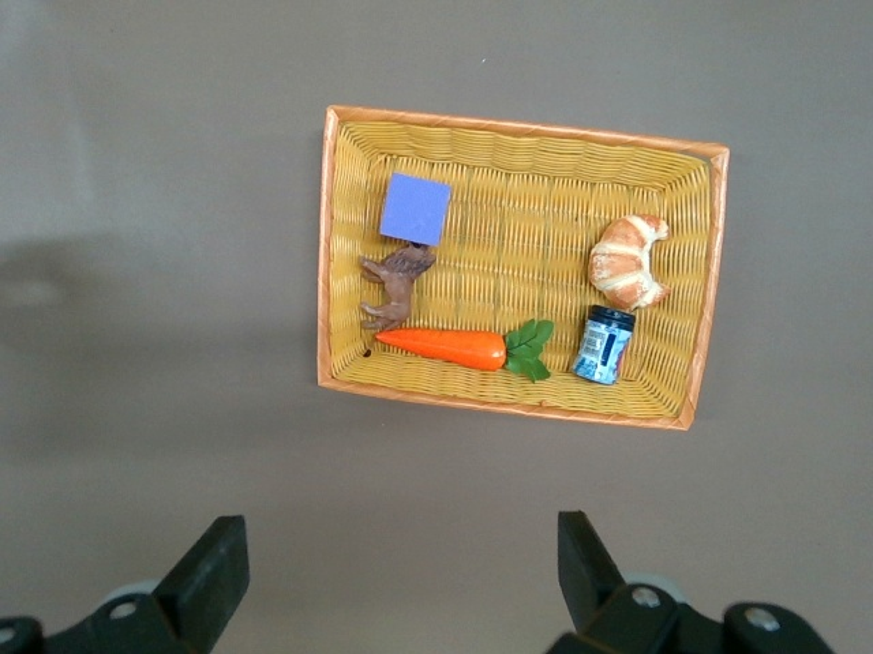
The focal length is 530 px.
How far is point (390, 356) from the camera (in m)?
0.589
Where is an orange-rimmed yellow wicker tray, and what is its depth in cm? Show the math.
Location: (341, 259)
Edge pixels: (319, 249), (717, 288)
Span in pixels = √((717 - 319)² + (288 - 249)²) = 400 px
Actual span ≈ 39.5 cm
Depth = focal length · actual span / span in pixels = 530 · 39.5 / 400 = 52.3 cm
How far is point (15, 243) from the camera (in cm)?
60.5
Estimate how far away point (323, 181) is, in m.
0.510
